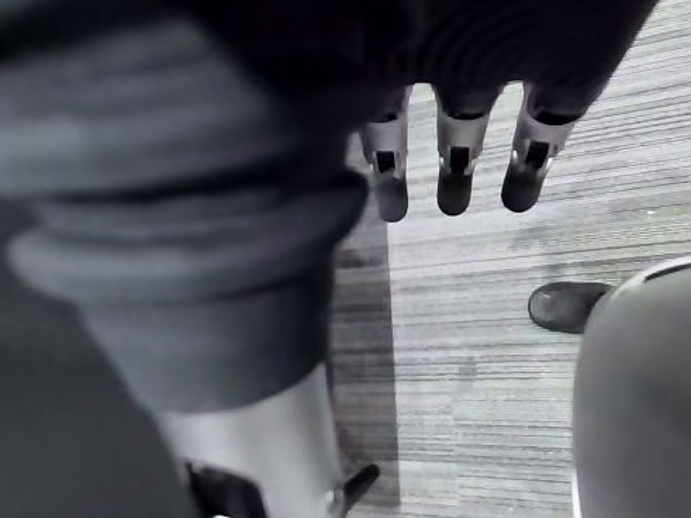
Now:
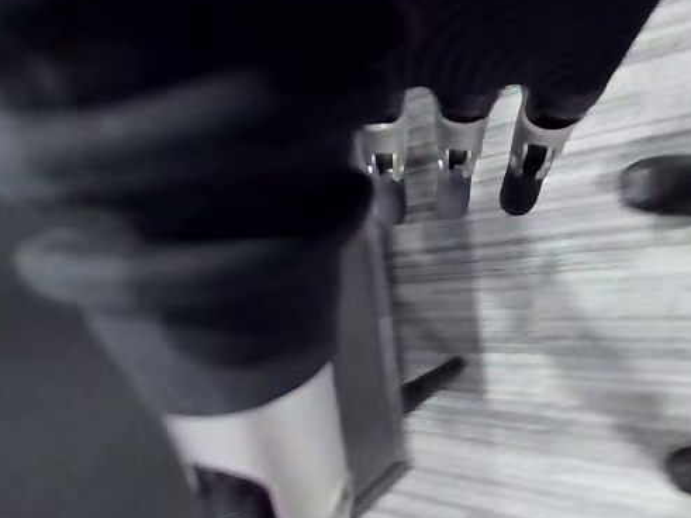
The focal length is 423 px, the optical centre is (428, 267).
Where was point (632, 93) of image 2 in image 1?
[540, 227]
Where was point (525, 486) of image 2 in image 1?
out of view
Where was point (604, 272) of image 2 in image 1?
[516, 382]
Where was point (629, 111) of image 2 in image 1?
[538, 242]
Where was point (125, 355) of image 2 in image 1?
on the gripper
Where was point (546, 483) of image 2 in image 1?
out of view
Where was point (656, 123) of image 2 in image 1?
[559, 254]
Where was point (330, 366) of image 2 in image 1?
on the gripper
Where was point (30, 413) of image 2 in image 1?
out of view
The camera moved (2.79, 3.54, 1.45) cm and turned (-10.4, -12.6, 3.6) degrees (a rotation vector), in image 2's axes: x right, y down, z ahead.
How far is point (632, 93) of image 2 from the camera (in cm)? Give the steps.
In image 1: (540, 227)
Lens distortion: small
Corrected for the turn = (540, 227) rotated by (10.4, 12.6, -3.6) degrees = (649, 128)
Shift in y = 128 - 93 = 35 px
Pixels from centre = 128 - 267 = -139 px
Depth = (focal length * move down - pixels from centre * move ahead) / shift = (423 * 3.54 - (-139) * 1.45) / 35 = (1497.42 - (-201.55)) / 35 = 1698.97 / 35 = 48.5 cm
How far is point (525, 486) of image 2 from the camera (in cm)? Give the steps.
In image 1: out of view, so can't triangulate
Estimated depth ~ 63.0 cm
